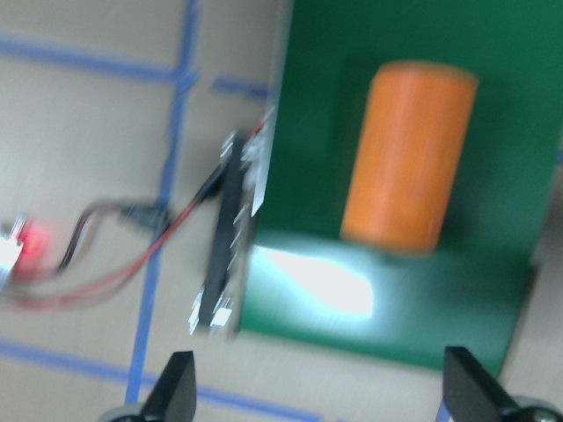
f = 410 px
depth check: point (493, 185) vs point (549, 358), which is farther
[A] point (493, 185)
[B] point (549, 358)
[B]
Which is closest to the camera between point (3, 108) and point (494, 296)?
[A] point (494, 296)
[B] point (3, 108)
[A]
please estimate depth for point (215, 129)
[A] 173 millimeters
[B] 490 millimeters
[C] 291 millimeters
[C]
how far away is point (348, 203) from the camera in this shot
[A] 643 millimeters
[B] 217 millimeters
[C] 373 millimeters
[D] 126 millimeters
[B]
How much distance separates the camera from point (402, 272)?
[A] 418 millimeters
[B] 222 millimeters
[B]
